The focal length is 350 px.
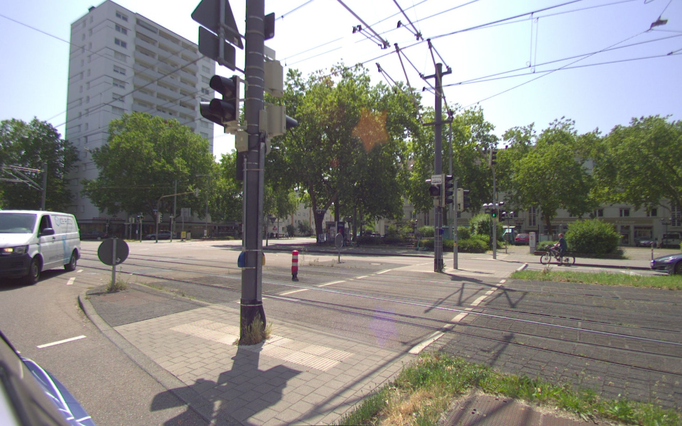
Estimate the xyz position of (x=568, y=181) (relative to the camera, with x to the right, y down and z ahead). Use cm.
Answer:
(3330, -419, 5078)

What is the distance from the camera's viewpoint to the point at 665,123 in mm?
41094

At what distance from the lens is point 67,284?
9.50 m

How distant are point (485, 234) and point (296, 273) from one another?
25.5 metres

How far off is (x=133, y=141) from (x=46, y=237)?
52460mm

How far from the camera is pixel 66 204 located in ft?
230

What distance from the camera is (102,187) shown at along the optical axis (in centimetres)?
5581

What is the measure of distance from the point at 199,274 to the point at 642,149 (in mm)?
53275

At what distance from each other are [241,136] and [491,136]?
213 feet

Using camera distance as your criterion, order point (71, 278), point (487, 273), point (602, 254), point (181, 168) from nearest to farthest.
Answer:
point (71, 278)
point (487, 273)
point (602, 254)
point (181, 168)

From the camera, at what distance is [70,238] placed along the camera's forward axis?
38.8 feet

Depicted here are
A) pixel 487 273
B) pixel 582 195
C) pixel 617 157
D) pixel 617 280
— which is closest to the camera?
pixel 617 280

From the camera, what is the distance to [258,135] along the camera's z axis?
4451 mm

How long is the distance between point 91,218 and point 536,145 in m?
80.4

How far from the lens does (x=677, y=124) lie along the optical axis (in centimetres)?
4133

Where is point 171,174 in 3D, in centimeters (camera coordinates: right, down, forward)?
(-2569, -570, 5538)

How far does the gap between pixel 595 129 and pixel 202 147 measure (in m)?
62.1

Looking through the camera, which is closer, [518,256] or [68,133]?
[518,256]

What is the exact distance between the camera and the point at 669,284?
9436 mm

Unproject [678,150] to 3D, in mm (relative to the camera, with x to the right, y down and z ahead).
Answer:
(39624, -6877, 40955)

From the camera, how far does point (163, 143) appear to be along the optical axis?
59443mm

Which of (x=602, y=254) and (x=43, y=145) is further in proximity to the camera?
(x=43, y=145)

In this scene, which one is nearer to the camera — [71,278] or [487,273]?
[71,278]
